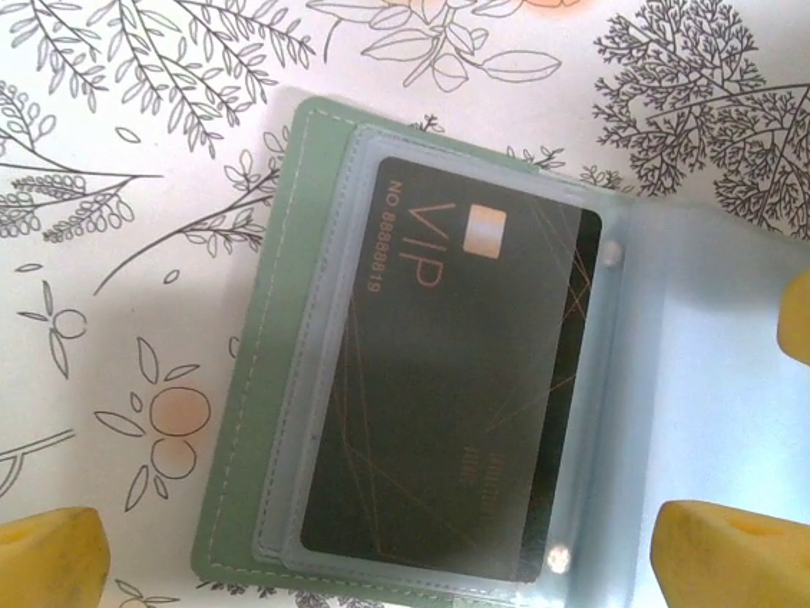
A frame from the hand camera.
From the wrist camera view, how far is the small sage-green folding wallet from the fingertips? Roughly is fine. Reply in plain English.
0.08m, roughly.

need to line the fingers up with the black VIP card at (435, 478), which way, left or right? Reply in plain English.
right

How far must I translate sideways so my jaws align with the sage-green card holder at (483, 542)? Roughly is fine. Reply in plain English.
Roughly 0.02m to the right.

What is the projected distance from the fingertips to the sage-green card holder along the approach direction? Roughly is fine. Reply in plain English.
Looks like 0.02m.

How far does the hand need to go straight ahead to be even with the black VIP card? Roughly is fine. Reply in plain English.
Looks like 0.02m.

